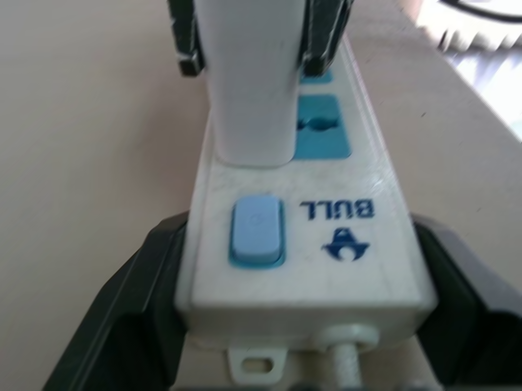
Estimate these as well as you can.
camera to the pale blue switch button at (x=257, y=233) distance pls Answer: approximately 3.0 inches
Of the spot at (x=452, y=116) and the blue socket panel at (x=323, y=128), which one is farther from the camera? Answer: the spot at (x=452, y=116)
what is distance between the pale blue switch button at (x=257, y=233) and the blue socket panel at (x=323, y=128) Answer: approximately 2.0 inches
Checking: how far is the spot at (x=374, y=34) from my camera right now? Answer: approximately 8.9 inches
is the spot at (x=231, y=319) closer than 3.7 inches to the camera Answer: yes
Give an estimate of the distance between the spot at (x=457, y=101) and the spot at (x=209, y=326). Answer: approximately 7.0 inches
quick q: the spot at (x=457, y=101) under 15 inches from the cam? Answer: yes
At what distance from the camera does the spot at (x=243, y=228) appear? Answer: approximately 3.0 inches
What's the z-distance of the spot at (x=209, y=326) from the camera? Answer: approximately 2.9 inches
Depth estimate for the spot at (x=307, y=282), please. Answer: approximately 2.8 inches
